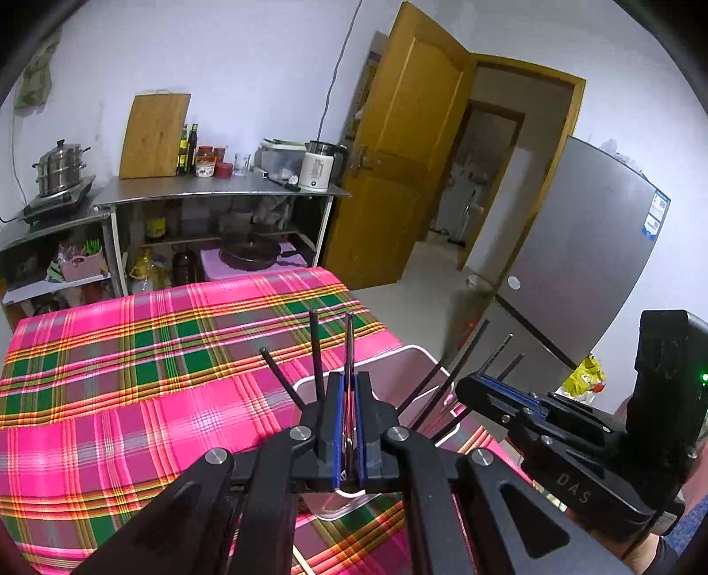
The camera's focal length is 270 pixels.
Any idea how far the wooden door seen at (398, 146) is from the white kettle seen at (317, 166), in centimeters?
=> The straight-line distance between the wooden door seen at (398, 146) and the white kettle seen at (317, 166) is 58.9 centimeters.
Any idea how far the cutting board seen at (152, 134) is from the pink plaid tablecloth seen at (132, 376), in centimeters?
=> The straight-line distance between the cutting board seen at (152, 134) and the pink plaid tablecloth seen at (132, 376) is 126.1 centimeters.
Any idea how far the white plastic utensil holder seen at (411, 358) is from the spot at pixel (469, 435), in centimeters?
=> The straight-line distance between the white plastic utensil holder seen at (411, 358) and the spot at pixel (469, 435) is 19.5 centimeters.
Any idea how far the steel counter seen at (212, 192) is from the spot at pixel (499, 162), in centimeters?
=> The straight-line distance between the steel counter seen at (212, 192) and the spot at pixel (499, 162) is 322.3 centimeters.
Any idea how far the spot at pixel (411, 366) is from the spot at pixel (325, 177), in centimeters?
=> The straight-line distance between the spot at pixel (411, 366) and the spot at pixel (325, 177) is 111.6 centimeters.
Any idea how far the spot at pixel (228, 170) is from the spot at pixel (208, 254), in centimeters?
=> The straight-line distance between the spot at pixel (228, 170) and the spot at pixel (208, 254) is 44.9 centimeters.
